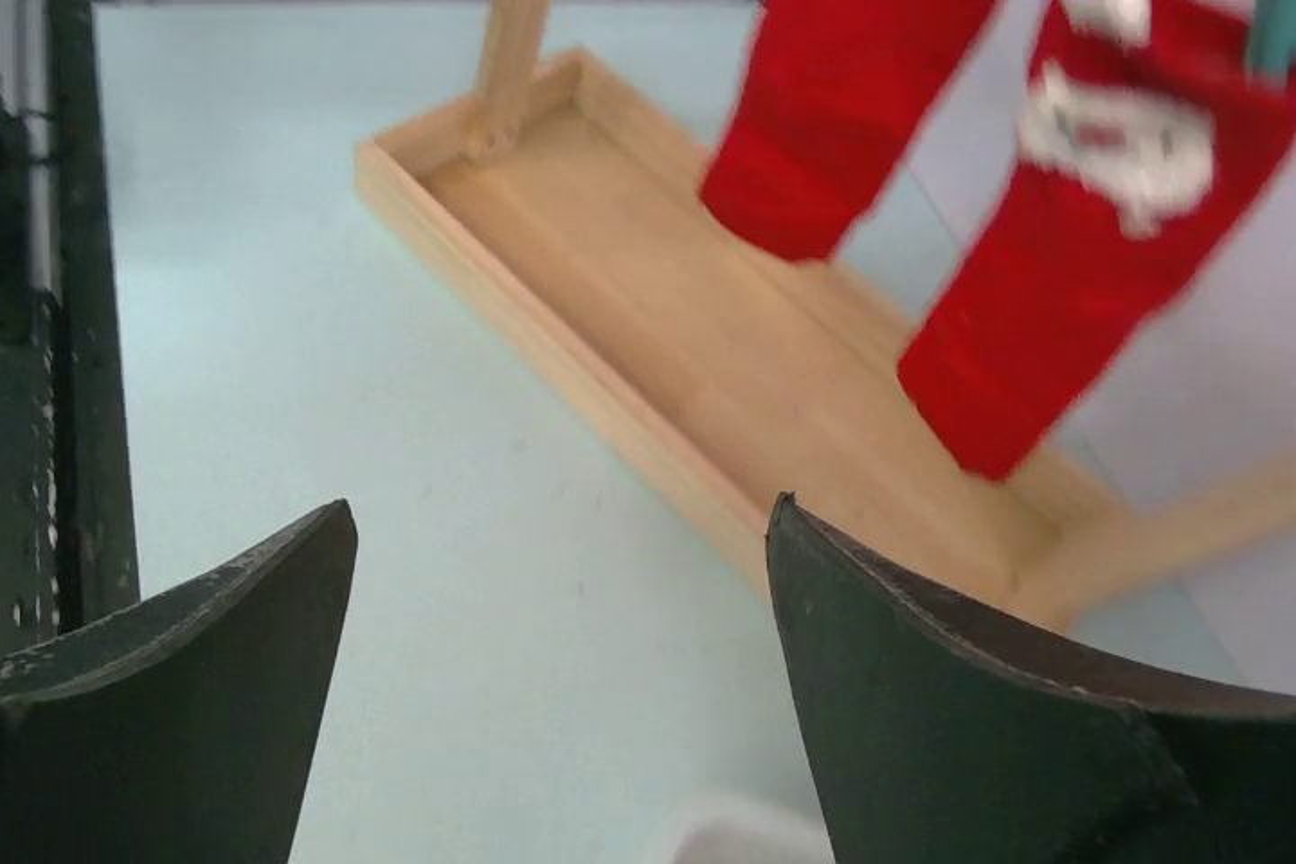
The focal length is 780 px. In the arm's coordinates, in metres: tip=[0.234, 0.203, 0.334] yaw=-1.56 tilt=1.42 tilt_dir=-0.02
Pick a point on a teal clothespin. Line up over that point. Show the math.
Teal clothespin: pixel (1284, 40)
Where the gripper would land: (438, 752)
Offset right in the image ≈ 0.160 m
Offset up in the image ≈ 0.110 m
Image right, in the arm's axes = (cos(yaw), sin(yaw)) = (cos(-1.56), sin(-1.56)) = (0.011, -1.000)
Image up, in the arm's axes = (-sin(yaw), cos(yaw)) = (1.000, 0.011)
Move = offset right * image right + offset up * image up = 0.160 * (0.011, -1.000) + 0.110 * (1.000, 0.011) = (0.112, -0.159) m
New position = tip + move = (0.234, 0.203) + (0.112, -0.159) = (0.346, 0.044) m
Distance to move = sqrt(0.112^2 + (-0.159)^2) = 0.194 m
Lined up already (within 0.02 m)? 0.194 >= 0.02, so no
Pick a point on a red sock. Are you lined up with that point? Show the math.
Red sock: pixel (855, 58)
Where the gripper would land: (438, 752)
Offset right in the image ≈ 0.111 m
Offset up in the image ≈ 0.196 m
Image right, in the arm's axes = (cos(yaw), sin(yaw)) = (cos(-1.56), sin(-1.56)) = (0.011, -1.000)
Image up, in the arm's axes = (-sin(yaw), cos(yaw)) = (1.000, 0.011)
Move = offset right * image right + offset up * image up = 0.111 * (0.011, -1.000) + 0.196 * (1.000, 0.011) = (0.197, -0.109) m
New position = tip + move = (0.234, 0.203) + (0.197, -0.109) = (0.431, 0.094) m
Distance to move = sqrt(0.197^2 + (-0.109)^2) = 0.225 m
Lined up (within 0.02 m)? 0.225 >= 0.02, so no
